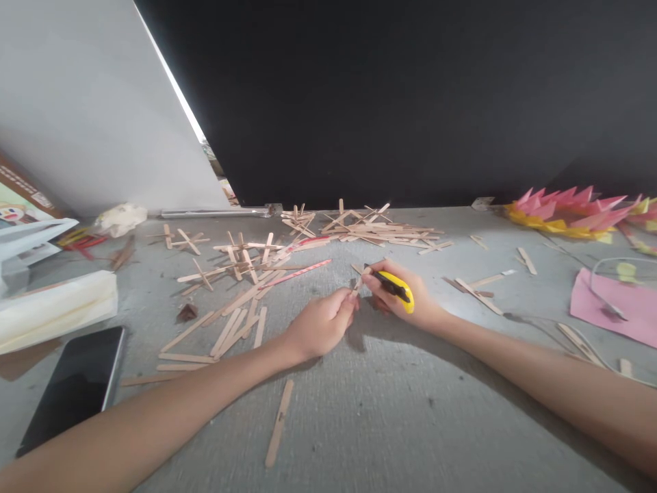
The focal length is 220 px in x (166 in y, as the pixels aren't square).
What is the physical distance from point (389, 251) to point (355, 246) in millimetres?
75

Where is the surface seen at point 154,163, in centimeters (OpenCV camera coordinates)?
(-41.8, -26.7, 49.8)

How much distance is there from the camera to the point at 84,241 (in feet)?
1.754

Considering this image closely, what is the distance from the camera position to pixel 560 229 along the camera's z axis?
51.4cm

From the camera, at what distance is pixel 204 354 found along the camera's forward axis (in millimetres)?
311

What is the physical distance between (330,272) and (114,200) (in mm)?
640

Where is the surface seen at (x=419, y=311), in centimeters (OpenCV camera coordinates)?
(11.9, 11.4, 29.6)

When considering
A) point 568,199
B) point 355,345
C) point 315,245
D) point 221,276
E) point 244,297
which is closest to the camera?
point 355,345

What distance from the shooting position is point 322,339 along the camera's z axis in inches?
10.76

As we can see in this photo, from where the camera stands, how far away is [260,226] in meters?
0.562

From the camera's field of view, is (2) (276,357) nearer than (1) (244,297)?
Yes

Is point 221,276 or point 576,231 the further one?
point 576,231

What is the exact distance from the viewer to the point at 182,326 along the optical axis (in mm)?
347

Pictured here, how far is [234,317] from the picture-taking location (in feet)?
1.166

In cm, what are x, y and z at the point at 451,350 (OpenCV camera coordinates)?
(17.1, 19.5, 31.6)

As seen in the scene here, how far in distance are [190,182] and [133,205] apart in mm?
192

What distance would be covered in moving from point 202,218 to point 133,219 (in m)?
0.175

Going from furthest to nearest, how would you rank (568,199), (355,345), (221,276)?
(568,199) → (221,276) → (355,345)

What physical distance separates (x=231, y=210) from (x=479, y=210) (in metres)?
0.680

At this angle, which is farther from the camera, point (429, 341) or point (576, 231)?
point (576, 231)

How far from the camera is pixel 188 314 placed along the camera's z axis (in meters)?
0.354

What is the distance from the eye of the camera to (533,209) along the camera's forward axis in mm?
525

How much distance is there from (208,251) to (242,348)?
0.959 feet
